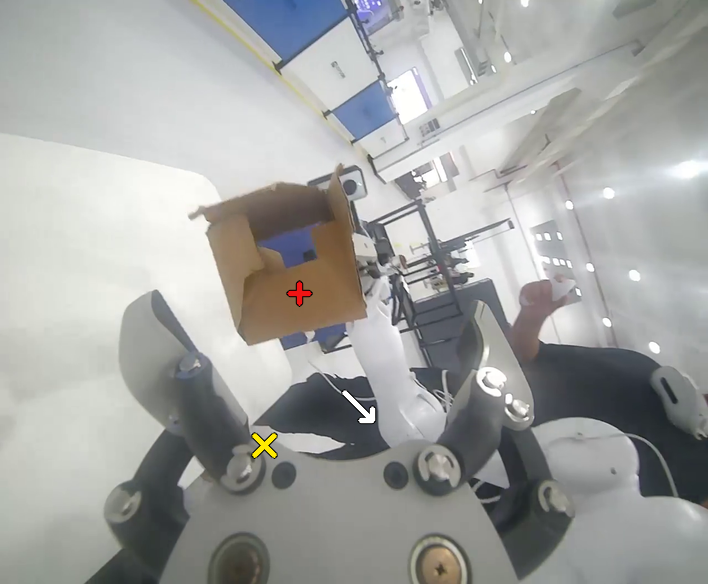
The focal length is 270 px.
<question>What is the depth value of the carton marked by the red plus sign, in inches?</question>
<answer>6.4 inches</answer>
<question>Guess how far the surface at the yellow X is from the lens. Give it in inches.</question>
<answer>2.4 inches</answer>
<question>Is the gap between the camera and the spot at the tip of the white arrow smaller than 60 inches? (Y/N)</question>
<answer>Y</answer>
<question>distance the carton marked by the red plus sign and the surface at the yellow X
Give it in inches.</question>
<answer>4.2 inches</answer>
